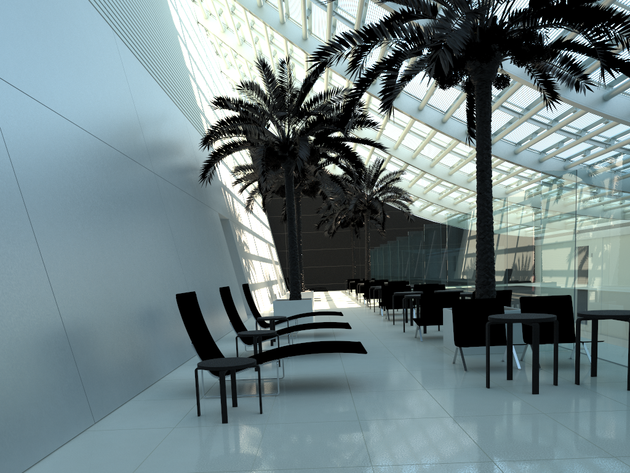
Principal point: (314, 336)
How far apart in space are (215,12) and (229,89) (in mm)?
11408

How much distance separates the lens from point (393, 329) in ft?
39.0

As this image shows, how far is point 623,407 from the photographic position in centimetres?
485

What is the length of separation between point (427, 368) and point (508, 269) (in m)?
4.61

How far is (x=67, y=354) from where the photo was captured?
484 cm

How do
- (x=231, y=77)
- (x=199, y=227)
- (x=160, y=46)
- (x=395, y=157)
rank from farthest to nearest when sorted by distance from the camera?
(x=231, y=77) > (x=395, y=157) > (x=160, y=46) > (x=199, y=227)

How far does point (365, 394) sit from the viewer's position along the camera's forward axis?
18.9 feet

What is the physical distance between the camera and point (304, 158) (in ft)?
39.9

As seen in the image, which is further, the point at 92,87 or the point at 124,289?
the point at 92,87

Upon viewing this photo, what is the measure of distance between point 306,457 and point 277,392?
223cm

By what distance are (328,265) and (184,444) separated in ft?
114

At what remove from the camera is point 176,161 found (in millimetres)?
11781

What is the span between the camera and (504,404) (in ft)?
16.7

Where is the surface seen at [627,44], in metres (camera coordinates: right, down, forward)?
(4.58, -4.27, 7.85)

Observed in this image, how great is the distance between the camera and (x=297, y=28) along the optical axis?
1900 centimetres

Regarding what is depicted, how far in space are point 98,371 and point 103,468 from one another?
1.78m

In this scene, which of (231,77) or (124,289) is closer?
(124,289)

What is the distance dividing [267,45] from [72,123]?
60.2ft

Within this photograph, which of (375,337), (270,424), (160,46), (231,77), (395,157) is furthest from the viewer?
(231,77)

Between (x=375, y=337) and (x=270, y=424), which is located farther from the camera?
(x=375, y=337)

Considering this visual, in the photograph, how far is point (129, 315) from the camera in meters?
6.60

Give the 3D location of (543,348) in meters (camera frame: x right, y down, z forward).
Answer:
(3.43, 0.19, 8.06)

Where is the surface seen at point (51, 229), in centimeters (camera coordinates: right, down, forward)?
(-253, -103, 515)
